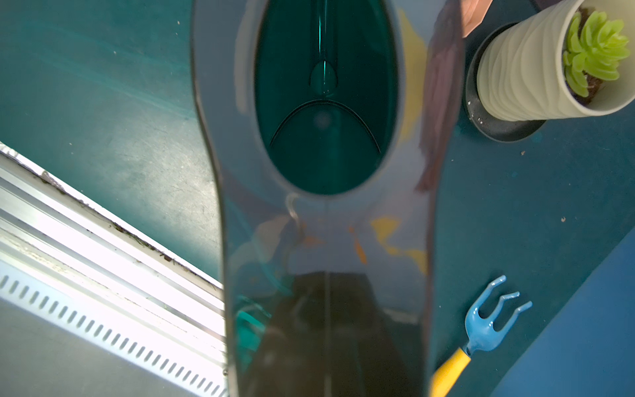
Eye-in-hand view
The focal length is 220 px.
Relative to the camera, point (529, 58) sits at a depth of 21.7 centimeters.
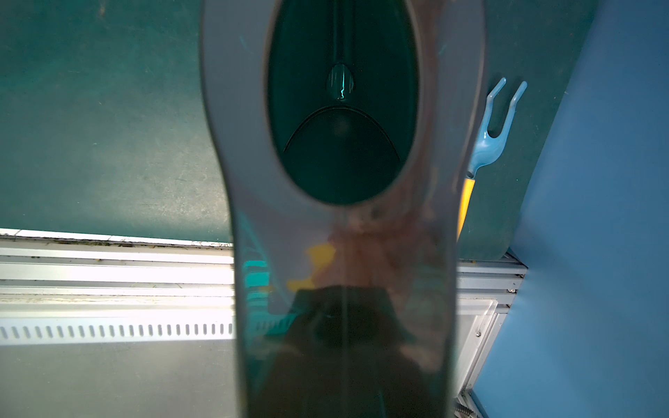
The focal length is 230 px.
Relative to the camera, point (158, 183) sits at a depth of 26.6 centimeters.
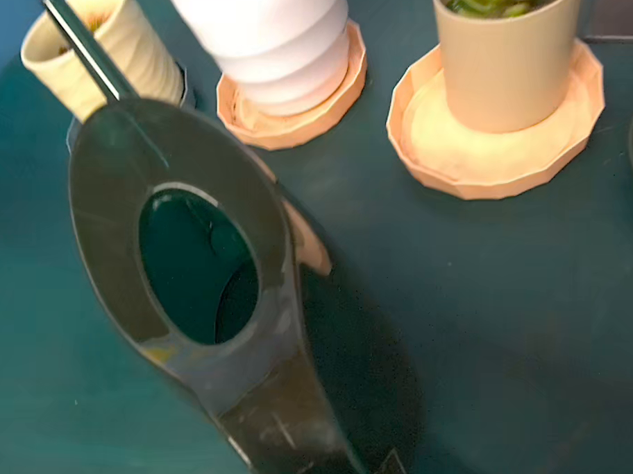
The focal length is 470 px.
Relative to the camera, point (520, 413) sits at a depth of 24.4 centimeters.
